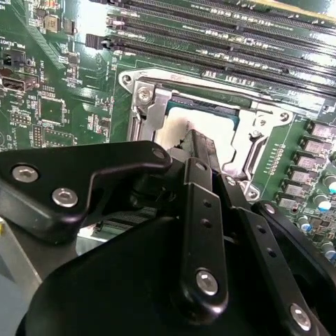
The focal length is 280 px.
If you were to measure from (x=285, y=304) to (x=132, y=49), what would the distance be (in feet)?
0.457

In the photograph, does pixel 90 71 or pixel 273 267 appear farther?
pixel 90 71

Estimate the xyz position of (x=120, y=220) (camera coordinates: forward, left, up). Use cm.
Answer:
(21.0, 3.5, -3.9)

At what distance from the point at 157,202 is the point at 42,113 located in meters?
0.112

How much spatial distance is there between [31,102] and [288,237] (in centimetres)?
16.6

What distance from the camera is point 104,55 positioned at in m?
0.158

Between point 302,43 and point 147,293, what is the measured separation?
0.467 feet

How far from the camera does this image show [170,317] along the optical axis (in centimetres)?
6.1

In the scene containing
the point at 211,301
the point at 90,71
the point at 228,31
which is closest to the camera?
the point at 211,301

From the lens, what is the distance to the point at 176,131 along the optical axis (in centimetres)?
16.7

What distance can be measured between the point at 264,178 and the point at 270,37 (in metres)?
0.086

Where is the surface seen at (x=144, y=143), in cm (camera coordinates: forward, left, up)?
(11.9, 1.0, 1.1)

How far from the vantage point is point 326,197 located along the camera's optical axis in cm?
18.0

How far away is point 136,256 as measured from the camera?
7.3 centimetres

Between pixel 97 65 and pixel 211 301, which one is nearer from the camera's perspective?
pixel 211 301

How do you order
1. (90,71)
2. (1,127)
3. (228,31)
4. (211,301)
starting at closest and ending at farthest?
(211,301), (228,31), (90,71), (1,127)

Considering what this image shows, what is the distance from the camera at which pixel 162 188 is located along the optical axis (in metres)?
0.113

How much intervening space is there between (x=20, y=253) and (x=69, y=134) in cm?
12.7

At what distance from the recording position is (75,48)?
0.159 m

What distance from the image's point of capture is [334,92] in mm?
150

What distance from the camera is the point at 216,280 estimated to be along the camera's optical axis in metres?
0.066

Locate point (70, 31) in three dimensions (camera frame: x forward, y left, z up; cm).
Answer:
(15.4, 5.4, 7.6)

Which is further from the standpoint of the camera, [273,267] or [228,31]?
[228,31]
